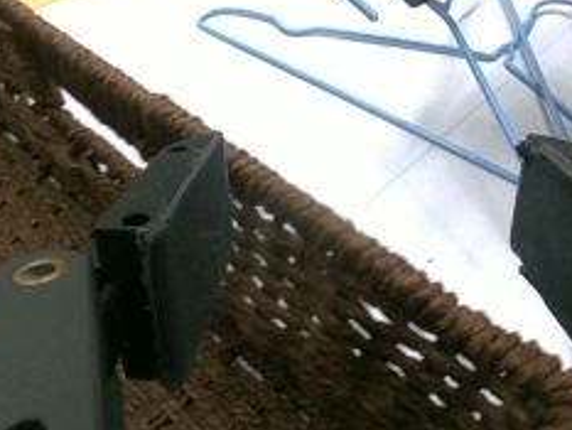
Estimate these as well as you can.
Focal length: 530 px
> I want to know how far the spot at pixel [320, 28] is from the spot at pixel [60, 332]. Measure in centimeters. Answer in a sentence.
The direct distance between the spot at pixel [320, 28] and the spot at pixel [60, 332] works out to 36.0 cm.
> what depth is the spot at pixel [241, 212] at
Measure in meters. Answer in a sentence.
The z-distance from the camera to the spot at pixel [241, 212] is 0.161 m.
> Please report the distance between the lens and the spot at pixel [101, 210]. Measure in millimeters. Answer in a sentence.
Seen from the camera, the spot at pixel [101, 210] lies at a depth of 258 mm.
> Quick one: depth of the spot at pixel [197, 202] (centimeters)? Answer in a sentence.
The spot at pixel [197, 202] sits 9.7 cm from the camera.
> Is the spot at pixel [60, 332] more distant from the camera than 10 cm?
no
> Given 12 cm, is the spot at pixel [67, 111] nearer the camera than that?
no
